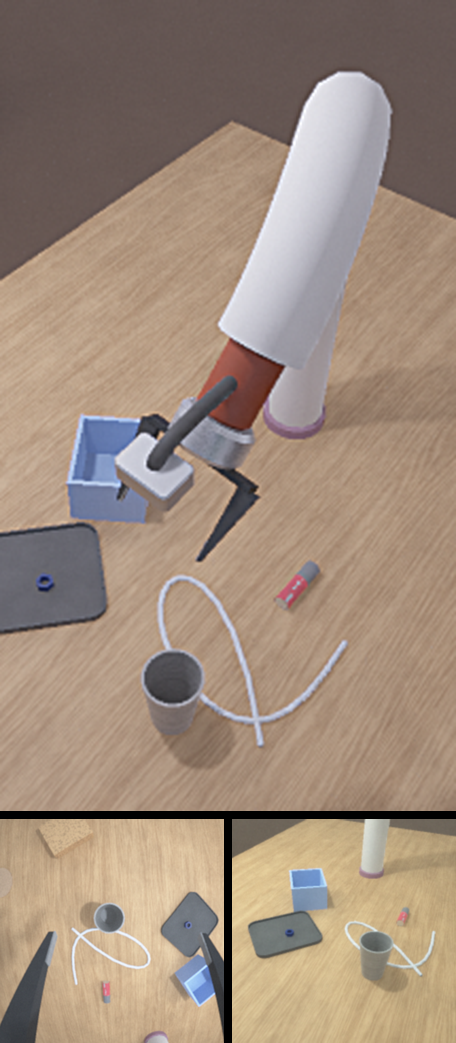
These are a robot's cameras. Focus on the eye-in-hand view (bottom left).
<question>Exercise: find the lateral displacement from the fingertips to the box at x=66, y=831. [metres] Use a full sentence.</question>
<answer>Relative to the jaws, the side-to-side position of the box at x=66, y=831 is 0.14 m to the left.</answer>
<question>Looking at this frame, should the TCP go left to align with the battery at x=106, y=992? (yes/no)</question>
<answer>yes</answer>
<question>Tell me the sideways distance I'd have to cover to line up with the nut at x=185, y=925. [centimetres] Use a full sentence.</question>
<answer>Laterally, the nut at x=185, y=925 lies away from the gripper tips by 19 cm to the right.</answer>
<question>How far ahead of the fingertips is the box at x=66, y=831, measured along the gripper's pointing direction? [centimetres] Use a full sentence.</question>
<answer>Along the gripper's pointing direction, the box at x=66, y=831 lies ahead of the fingertips by 38 cm.</answer>
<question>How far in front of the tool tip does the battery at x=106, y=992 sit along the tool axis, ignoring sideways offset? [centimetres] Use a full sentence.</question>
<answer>Only counting the approach direction, the battery at x=106, y=992 is forward of the fingertip plane by 12 cm.</answer>
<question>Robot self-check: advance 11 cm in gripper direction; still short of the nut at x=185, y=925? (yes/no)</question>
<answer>yes</answer>
